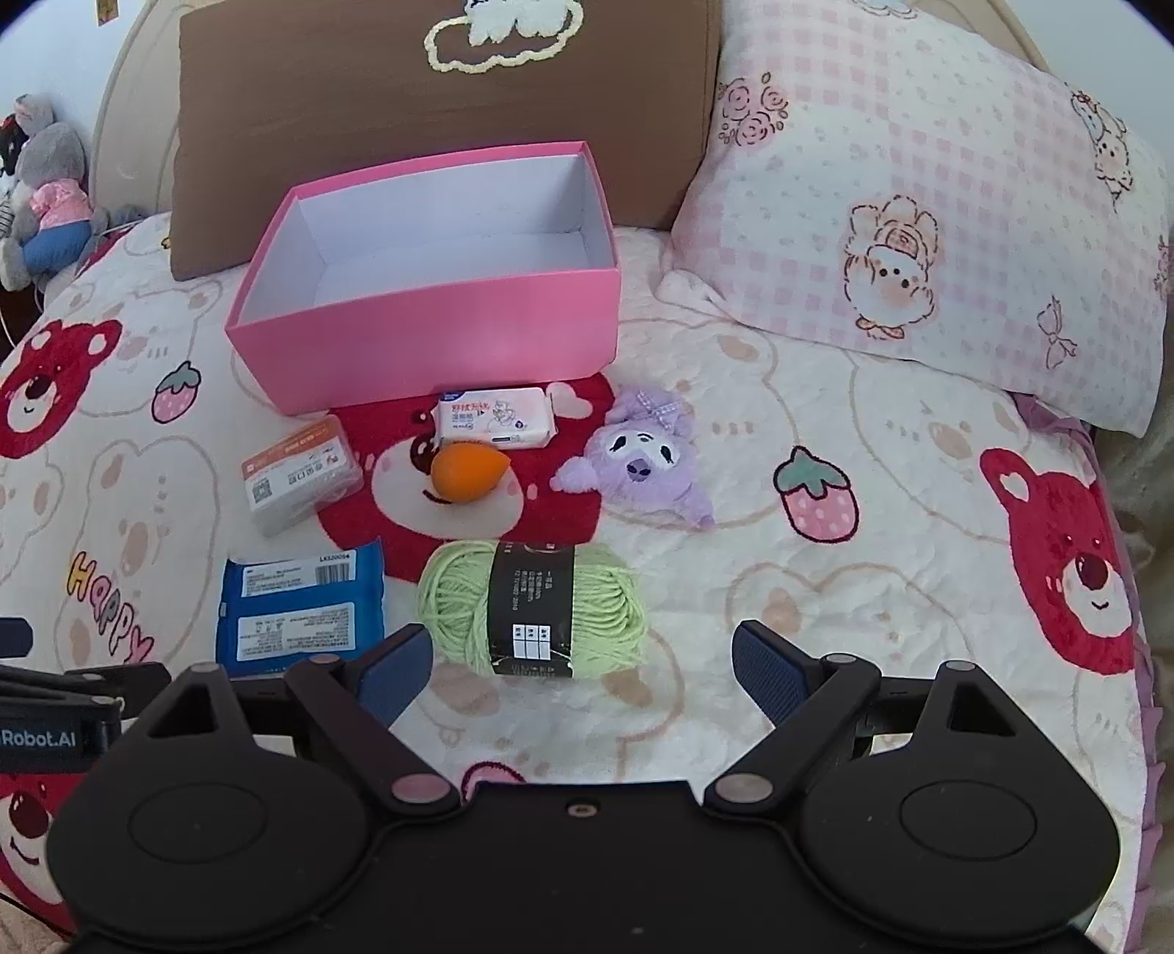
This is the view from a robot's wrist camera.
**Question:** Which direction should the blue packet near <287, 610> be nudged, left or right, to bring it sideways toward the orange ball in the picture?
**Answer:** Right

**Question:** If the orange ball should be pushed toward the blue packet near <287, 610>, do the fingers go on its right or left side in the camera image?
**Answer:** Right

